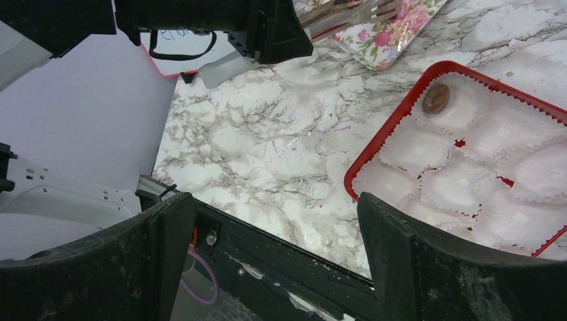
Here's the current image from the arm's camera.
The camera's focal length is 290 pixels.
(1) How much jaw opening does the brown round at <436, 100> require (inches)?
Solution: 1.0 inches or so.
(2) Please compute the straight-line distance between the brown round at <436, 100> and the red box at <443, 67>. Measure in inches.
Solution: I'd say 1.6 inches.
